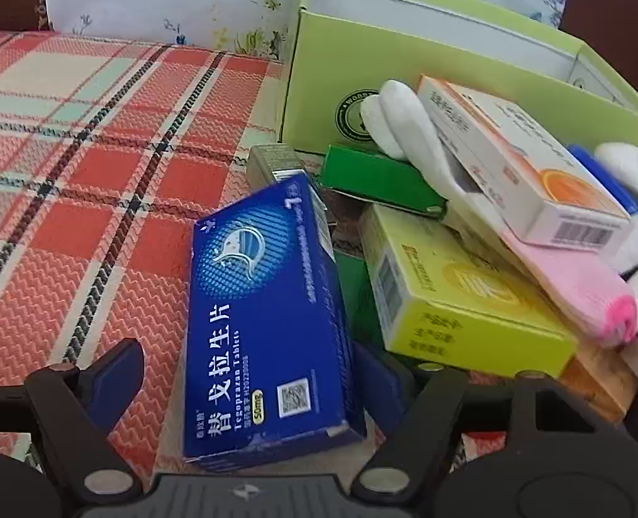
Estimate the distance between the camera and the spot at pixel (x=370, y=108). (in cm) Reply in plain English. The spot at pixel (x=370, y=108) sits 22.6 centimeters from the camera.
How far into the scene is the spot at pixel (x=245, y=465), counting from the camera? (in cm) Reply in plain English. The camera sees the spot at pixel (x=245, y=465) at a depth of 13.9 centimeters.
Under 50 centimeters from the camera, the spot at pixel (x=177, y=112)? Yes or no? Yes
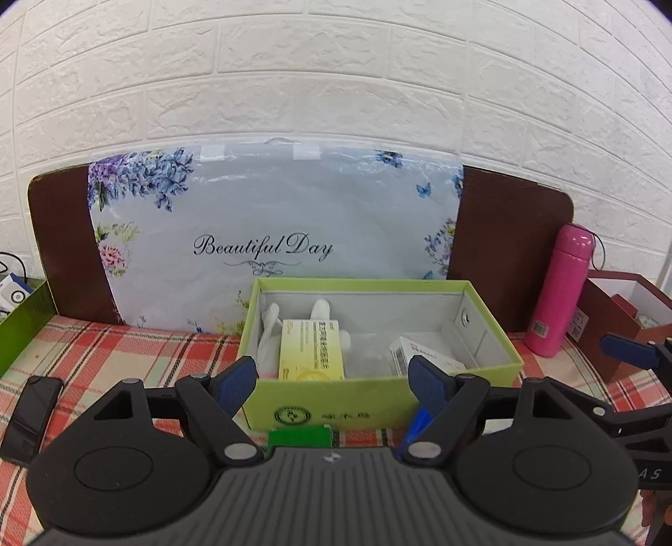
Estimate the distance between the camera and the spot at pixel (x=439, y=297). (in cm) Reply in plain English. The spot at pixel (x=439, y=297) sits 40.0 centimeters from the camera.
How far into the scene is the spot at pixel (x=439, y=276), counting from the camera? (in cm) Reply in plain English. The camera sees the spot at pixel (x=439, y=276) at a depth of 39.8 centimeters.
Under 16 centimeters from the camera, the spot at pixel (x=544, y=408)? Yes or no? Yes
